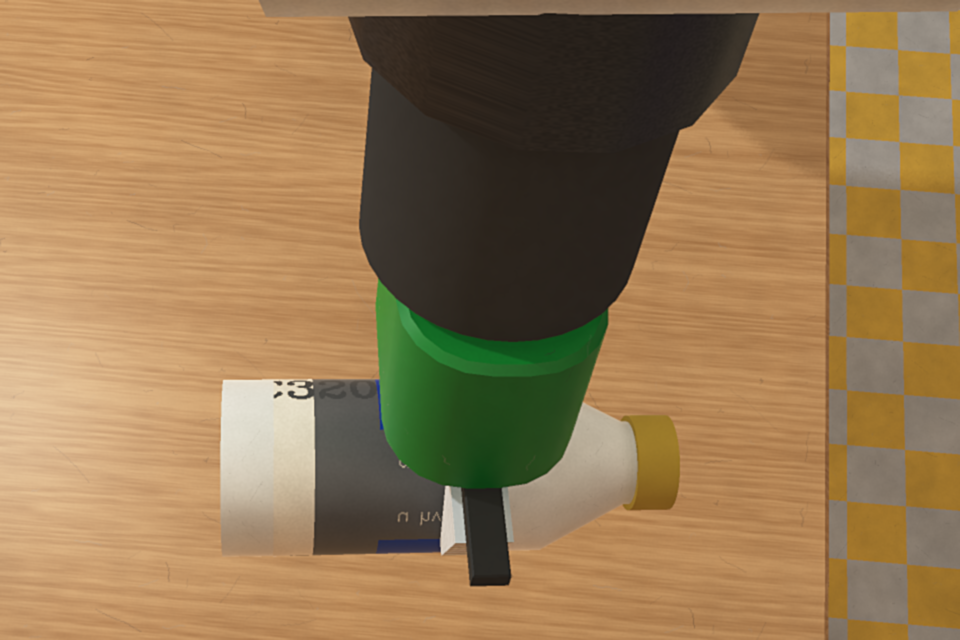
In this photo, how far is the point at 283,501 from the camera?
0.41 metres

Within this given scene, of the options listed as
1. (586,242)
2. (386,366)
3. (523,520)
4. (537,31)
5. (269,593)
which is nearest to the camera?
(537,31)

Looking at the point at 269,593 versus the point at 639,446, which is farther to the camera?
the point at 269,593

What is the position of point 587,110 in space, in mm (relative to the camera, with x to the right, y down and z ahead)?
(20, -38, 258)

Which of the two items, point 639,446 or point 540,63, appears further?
point 639,446

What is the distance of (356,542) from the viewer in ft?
1.37

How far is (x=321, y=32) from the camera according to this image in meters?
0.63

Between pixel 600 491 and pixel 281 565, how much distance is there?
172 mm

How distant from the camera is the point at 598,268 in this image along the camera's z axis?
0.31 meters

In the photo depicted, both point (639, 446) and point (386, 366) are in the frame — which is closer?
point (386, 366)

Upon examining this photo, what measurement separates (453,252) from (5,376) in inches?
13.13

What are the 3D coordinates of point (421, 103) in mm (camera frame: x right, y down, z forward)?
(-11, -41, 267)

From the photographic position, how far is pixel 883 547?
1.31 m

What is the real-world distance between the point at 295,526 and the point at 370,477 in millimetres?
26

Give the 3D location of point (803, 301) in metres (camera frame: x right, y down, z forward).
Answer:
(0.134, -0.008, 0.586)

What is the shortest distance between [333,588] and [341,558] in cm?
1.2

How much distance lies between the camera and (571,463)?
0.42 meters

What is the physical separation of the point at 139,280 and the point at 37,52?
12.3 cm

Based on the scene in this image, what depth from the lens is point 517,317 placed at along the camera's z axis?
1.048 ft

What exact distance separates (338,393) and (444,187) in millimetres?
141

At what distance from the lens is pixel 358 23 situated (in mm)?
273

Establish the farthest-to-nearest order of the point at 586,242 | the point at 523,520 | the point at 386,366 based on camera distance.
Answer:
the point at 523,520
the point at 386,366
the point at 586,242

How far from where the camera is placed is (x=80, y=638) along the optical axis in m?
0.54
